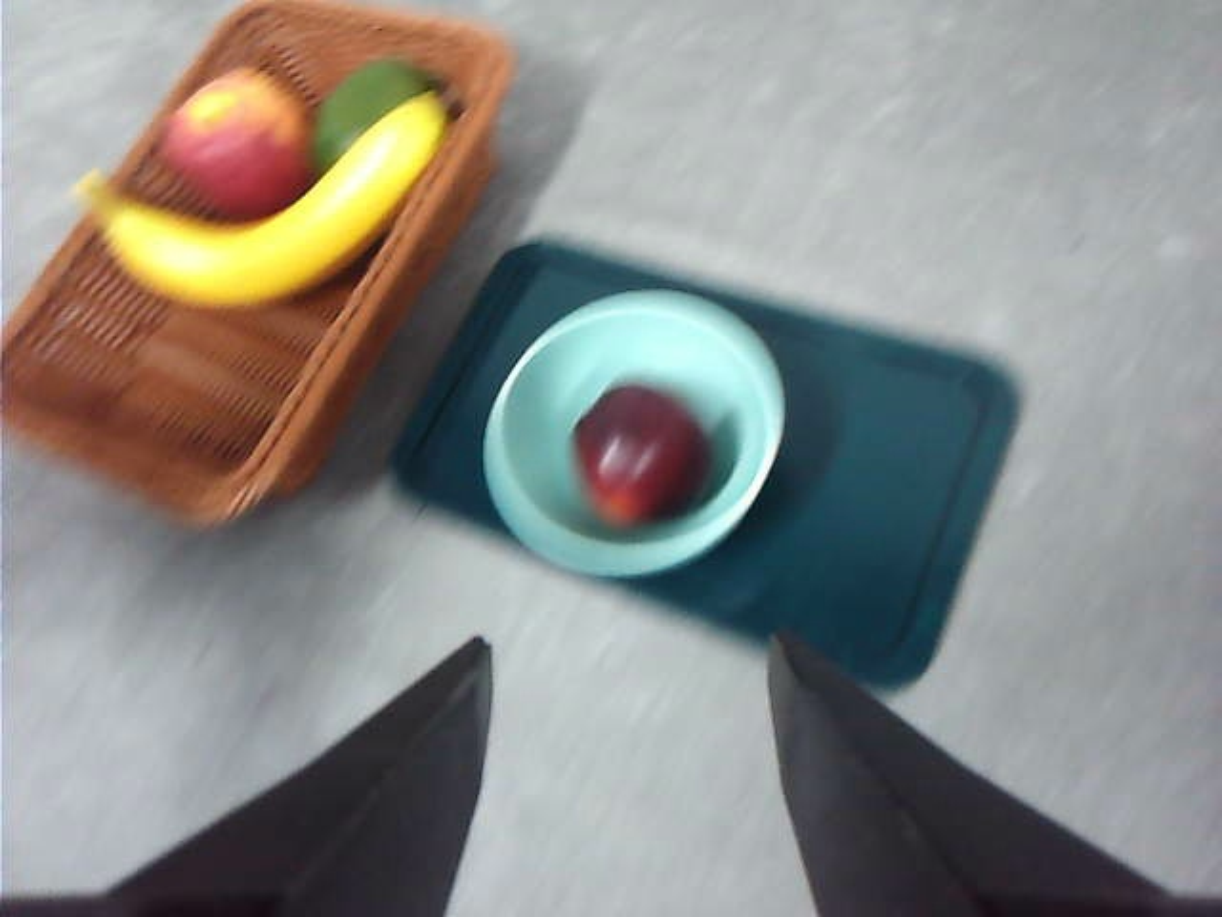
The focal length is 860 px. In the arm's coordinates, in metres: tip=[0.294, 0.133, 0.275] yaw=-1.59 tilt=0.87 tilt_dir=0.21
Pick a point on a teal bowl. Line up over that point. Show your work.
Teal bowl: at (673, 342)
Where the gripper would land: (787, 810)
Gap right in the image ≈ -0.031 m
Gap up in the image ≈ 0.187 m
Image right, in the arm's axes = (cos(yaw), sin(yaw)) = (cos(-1.59), sin(-1.59)) = (-0.019, -1.000)
Image up, in the arm's axes = (-sin(yaw), cos(yaw)) = (1.000, -0.019)
Move = gap right × image right + gap up × image up = -0.031 × (-0.019, -1.000) + 0.187 × (1.000, -0.019) = (0.188, 0.027) m
New position = tip + move = (0.294, 0.133) + (0.188, 0.027) = (0.482, 0.160) m
Distance to move = √(0.188² + 0.027²) = 0.190 m
Lined up to begin with (within 0.02 m)? 0.190 ≥ 0.02, so no
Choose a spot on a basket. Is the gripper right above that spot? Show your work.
Basket: at (210, 411)
Where the gripper would land: (787, 810)
Gap right in the image ≈ -0.286 m
Gap up in the image ≈ 0.199 m
Image right, in the arm's axes = (cos(yaw), sin(yaw)) = (cos(-1.59), sin(-1.59)) = (-0.019, -1.000)
Image up, in the arm's axes = (-sin(yaw), cos(yaw)) = (1.000, -0.019)
Move = gap right × image right + gap up × image up = -0.286 × (-0.019, -1.000) + 0.199 × (1.000, -0.019) = (0.204, 0.282) m
New position = tip + move = (0.294, 0.133) + (0.204, 0.282) = (0.498, 0.415) m
Distance to move = √(0.204² + 0.282²) = 0.348 m
Lined up (within 0.02 m)? 0.348 ≥ 0.02, so no
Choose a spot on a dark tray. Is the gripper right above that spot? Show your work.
Dark tray: at (846, 554)
Where the gripper would land: (787, 810)
Gap right in the image ≈ 0.033 m
Gap up in the image ≈ 0.099 m
Image right, in the arm's axes = (cos(yaw), sin(yaw)) = (cos(-1.59), sin(-1.59)) = (-0.019, -1.000)
Image up, in the arm's axes = (-sin(yaw), cos(yaw)) = (1.000, -0.019)
Move = gap right × image right + gap up × image up = 0.033 × (-0.019, -1.000) + 0.099 × (1.000, -0.019) = (0.098, -0.035) m
New position = tip + move = (0.294, 0.133) + (0.098, -0.035) = (0.392, 0.098) m
Distance to move = √(0.098² + (-0.035)²) = 0.104 m
Lined up (within 0.02 m)? 0.104 ≥ 0.02, so no
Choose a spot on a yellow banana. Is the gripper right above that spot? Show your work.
Yellow banana: at (197, 262)
Where the gripper would land: (787, 810)
Gap right in the image ≈ -0.267 m
Gap up in the image ≈ 0.254 m
Image right, in the arm's axes = (cos(yaw), sin(yaw)) = (cos(-1.59), sin(-1.59)) = (-0.019, -1.000)
Image up, in the arm's axes = (-sin(yaw), cos(yaw)) = (1.000, -0.019)
Move = gap right × image right + gap up × image up = -0.267 × (-0.019, -1.000) + 0.254 × (1.000, -0.019) = (0.259, 0.262) m
New position = tip + move = (0.294, 0.133) + (0.259, 0.262) = (0.553, 0.395) m
Distance to move = √(0.259² + 0.262²) = 0.368 m
Lined up (within 0.02 m)? 0.368 ≥ 0.02, so no
